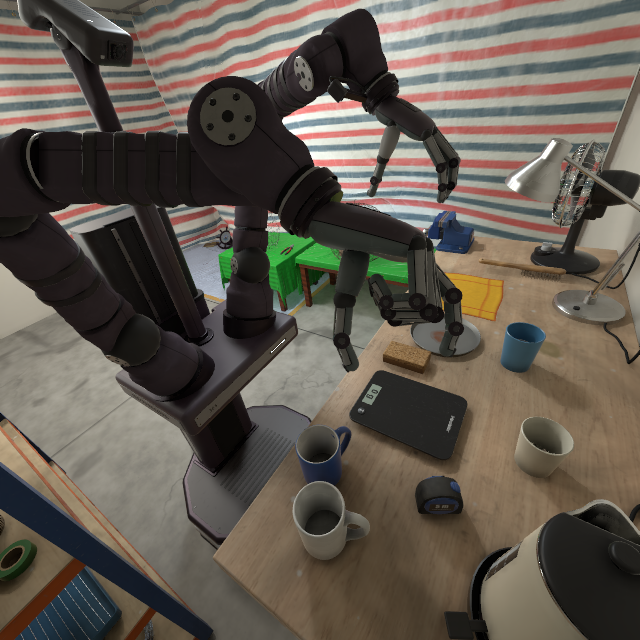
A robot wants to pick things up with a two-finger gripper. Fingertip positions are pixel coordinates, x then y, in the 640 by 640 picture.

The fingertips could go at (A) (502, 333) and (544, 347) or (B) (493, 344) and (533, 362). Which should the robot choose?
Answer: A

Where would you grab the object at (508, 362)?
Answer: [[500, 336], [544, 348]]

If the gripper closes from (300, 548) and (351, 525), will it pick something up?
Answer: Yes

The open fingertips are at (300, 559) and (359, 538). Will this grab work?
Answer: No

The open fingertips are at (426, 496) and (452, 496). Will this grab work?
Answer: No

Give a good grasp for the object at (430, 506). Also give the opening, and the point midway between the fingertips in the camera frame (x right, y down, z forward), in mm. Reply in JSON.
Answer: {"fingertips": [[430, 474], [445, 518]], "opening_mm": 71, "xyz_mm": [196, 292, 521]}

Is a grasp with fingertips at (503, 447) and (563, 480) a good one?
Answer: No

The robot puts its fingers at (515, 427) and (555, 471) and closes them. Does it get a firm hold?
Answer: Yes

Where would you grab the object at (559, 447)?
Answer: [[514, 430], [572, 462]]

